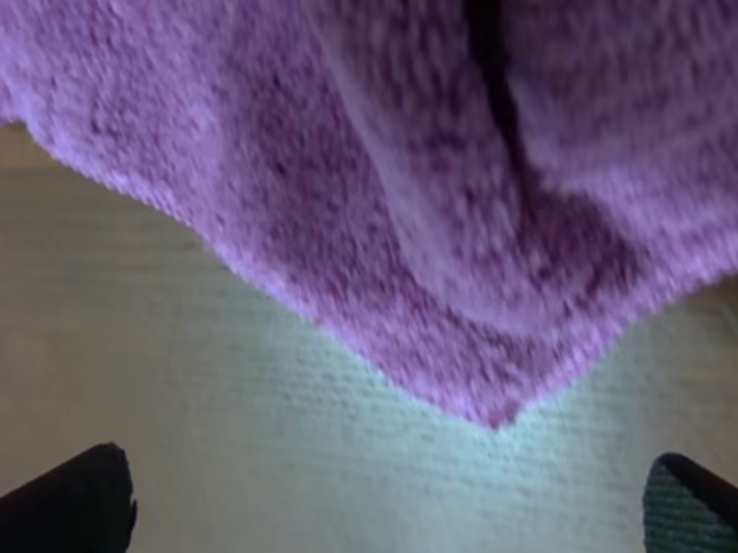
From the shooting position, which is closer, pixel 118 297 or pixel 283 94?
pixel 283 94

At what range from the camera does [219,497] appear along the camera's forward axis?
0.19m

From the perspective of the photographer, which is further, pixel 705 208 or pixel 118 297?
pixel 118 297

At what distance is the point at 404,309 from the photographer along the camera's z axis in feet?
0.36

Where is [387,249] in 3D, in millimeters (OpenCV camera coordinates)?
(4, -5, 110)

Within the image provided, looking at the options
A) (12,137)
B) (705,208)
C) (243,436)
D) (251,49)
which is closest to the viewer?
(705,208)

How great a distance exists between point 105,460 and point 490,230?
67 mm

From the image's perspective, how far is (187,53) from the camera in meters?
0.11

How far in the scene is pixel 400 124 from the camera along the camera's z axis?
6.2 centimetres

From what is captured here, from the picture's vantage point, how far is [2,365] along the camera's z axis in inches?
7.56

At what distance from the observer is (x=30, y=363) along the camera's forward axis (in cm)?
18.6

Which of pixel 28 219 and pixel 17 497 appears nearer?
pixel 17 497

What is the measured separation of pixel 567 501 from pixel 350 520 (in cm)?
6.2

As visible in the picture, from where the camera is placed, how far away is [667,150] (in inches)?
2.58

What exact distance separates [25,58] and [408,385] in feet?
0.32

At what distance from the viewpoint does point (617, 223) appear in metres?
0.08

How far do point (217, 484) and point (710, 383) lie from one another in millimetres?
138

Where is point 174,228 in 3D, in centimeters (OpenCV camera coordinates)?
(-4.4, -1.1, 14.0)

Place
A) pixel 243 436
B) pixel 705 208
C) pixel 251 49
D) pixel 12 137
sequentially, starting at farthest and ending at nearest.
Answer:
pixel 243 436, pixel 12 137, pixel 251 49, pixel 705 208

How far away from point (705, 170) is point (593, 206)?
13 millimetres

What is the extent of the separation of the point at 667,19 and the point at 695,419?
0.296 feet

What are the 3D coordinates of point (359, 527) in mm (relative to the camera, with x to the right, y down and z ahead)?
(-2, 71, 171)

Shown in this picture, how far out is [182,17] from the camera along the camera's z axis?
0.11 meters
